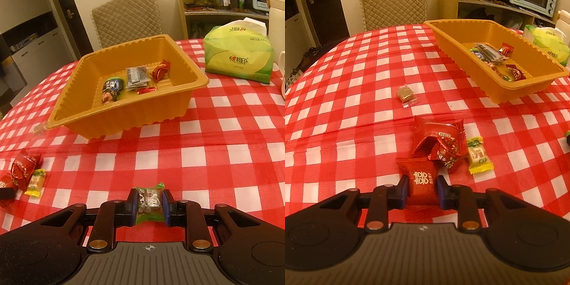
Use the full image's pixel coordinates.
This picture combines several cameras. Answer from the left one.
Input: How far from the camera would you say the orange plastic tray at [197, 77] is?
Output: Looks like 19.7 cm.
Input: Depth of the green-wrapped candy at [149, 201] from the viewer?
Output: The green-wrapped candy at [149, 201] sits about 12.6 cm away.
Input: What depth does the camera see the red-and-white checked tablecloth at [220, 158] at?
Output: I'd estimate 18.7 cm.
